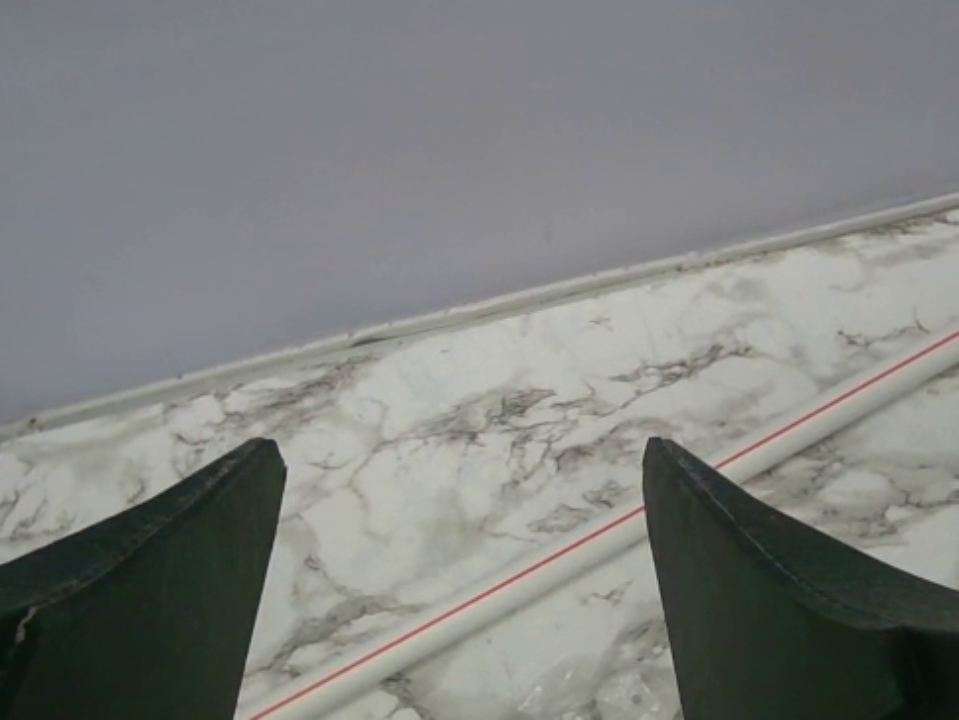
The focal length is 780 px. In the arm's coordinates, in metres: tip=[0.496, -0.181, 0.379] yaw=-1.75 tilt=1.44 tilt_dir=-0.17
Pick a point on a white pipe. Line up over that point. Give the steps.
White pipe: pixel (540, 572)
Going straight down, the gripper lands at: (566, 716)
Error right in the image ≈ -0.011 m
Error up in the image ≈ 0.080 m
Image right, in the arm's axes = (cos(yaw), sin(yaw)) = (cos(-1.75), sin(-1.75)) = (-0.178, -0.984)
Image up, in the arm's axes = (-sin(yaw), cos(yaw)) = (0.984, -0.178)
Move = error right × image right + error up × image up = -0.011 × (-0.178, -0.984) + 0.080 × (0.984, -0.178) = (0.081, -0.003) m
Goal = tip + move = (0.496, -0.181) + (0.081, -0.003) = (0.577, -0.184) m
Length of the move = √(0.081² + (-0.003)²) = 0.081 m
Lined up already (within 0.02 m)? 0.081 ≥ 0.02, so no
